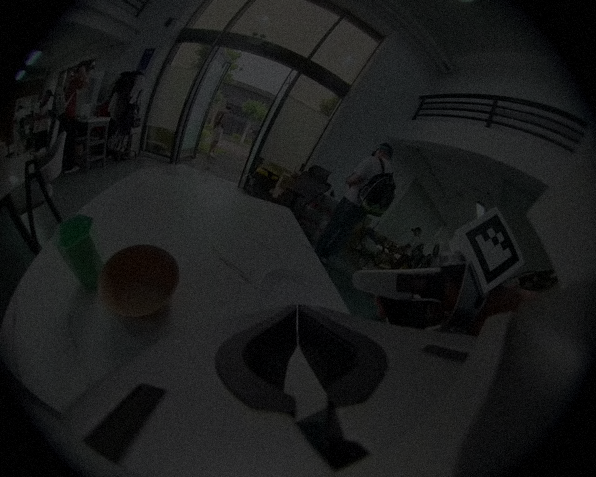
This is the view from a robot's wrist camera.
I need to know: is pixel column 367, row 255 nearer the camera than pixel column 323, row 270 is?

No

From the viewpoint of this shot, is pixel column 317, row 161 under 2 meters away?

No

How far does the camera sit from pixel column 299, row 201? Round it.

1.6 meters

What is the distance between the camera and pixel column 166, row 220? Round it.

0.3 meters

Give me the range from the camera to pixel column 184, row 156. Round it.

2.3 meters

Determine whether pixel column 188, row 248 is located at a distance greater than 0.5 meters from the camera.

No

